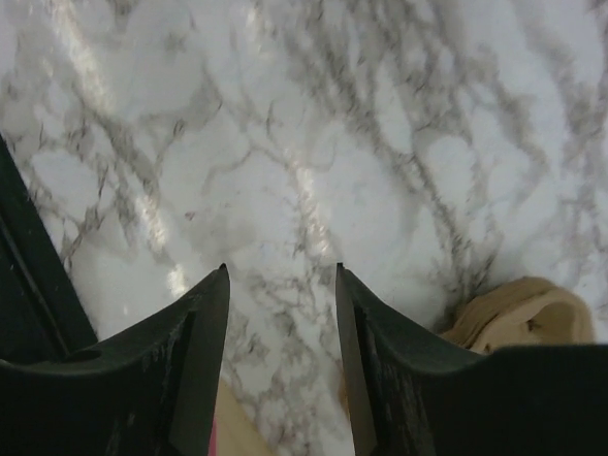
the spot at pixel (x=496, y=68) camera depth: 34 centimeters.
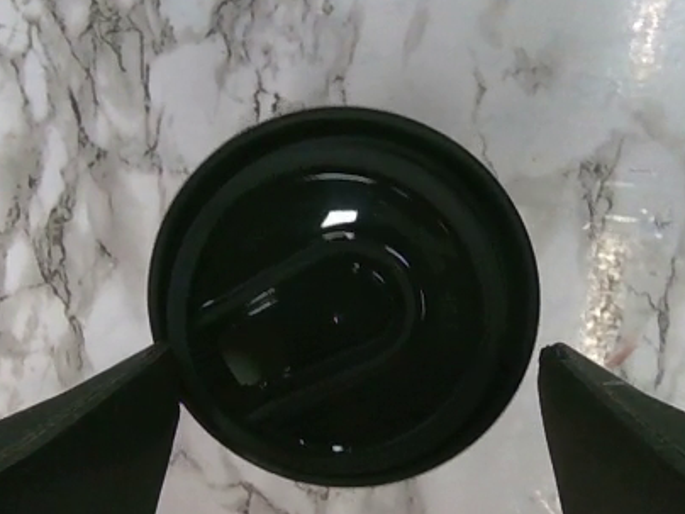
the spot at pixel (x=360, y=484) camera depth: 15 centimeters.
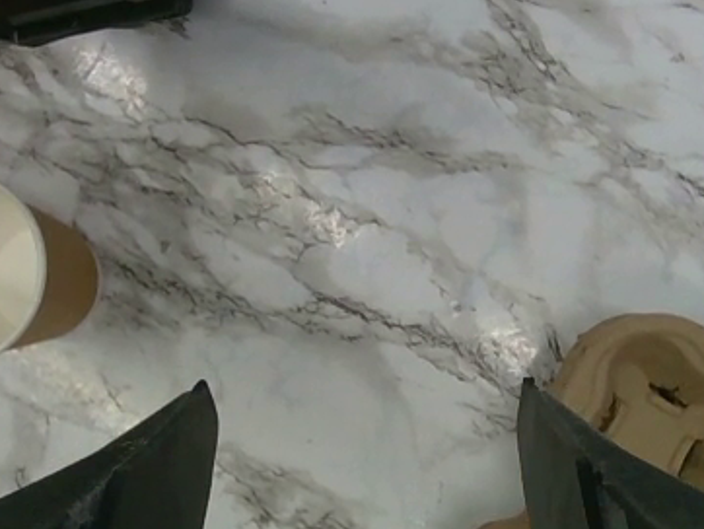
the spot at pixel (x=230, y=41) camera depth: 44 centimeters.
